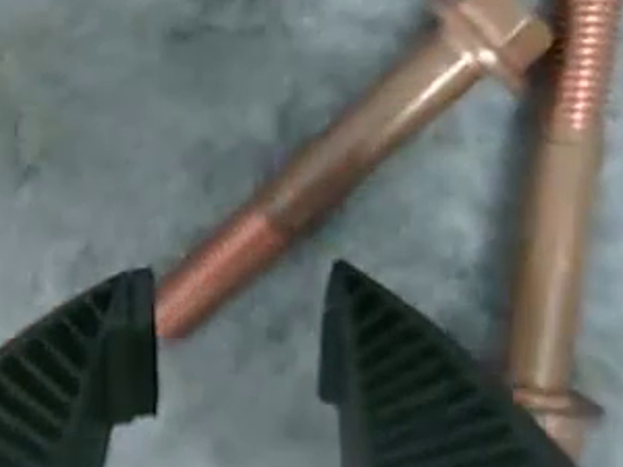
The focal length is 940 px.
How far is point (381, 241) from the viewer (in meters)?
0.142

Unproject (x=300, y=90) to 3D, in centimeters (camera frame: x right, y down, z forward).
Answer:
(-0.2, -2.1, 13.5)

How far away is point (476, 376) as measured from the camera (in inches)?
4.16

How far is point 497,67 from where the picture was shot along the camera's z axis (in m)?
0.120

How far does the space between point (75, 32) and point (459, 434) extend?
0.080 metres

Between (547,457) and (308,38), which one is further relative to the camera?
(308,38)

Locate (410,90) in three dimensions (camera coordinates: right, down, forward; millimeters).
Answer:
(13, -19, 125)

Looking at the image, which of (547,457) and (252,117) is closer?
(547,457)

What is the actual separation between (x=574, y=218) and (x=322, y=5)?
0.044 metres

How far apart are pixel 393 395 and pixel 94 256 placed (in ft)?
0.205

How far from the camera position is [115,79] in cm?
13.8

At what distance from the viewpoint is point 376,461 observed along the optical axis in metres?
0.093

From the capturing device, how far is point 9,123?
14.2 centimetres

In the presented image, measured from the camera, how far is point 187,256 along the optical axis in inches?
5.60

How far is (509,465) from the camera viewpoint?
92 millimetres

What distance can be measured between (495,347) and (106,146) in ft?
0.213

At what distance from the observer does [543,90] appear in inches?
5.18

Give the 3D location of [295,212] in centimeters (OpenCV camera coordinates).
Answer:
(-0.2, -0.3, 13.3)

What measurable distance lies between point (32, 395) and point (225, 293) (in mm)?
41

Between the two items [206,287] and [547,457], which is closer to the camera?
[547,457]
